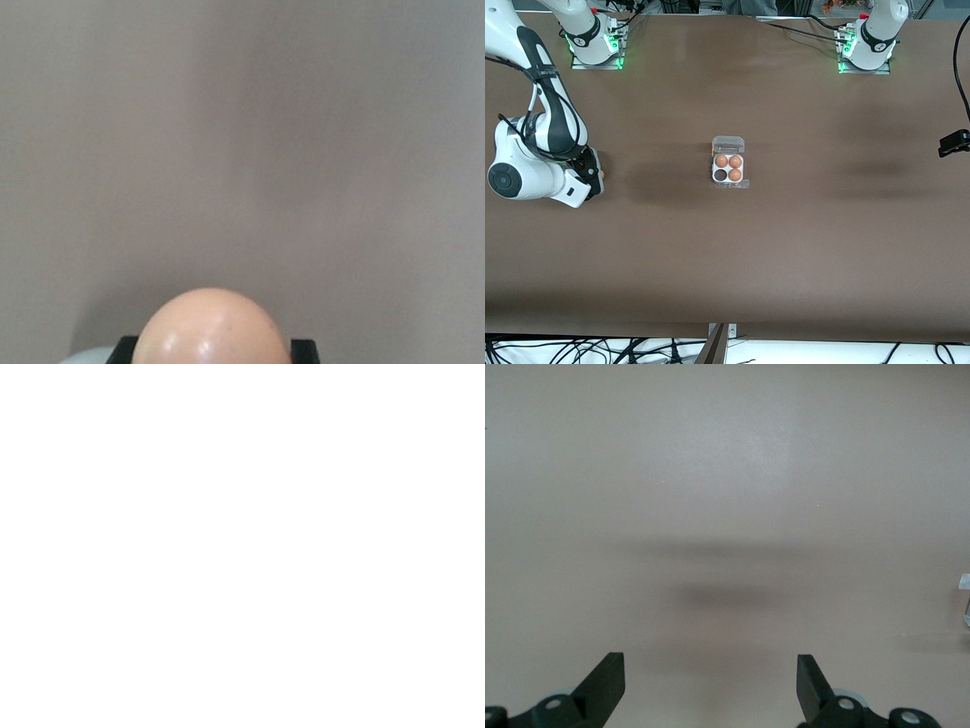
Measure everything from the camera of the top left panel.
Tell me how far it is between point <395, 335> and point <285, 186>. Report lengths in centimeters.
Around 8.6 cm
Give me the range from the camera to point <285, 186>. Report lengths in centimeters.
Around 25.5 cm
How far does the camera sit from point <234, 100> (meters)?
Around 0.266 m
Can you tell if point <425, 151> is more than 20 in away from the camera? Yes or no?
No
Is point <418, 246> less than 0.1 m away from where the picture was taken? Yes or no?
No
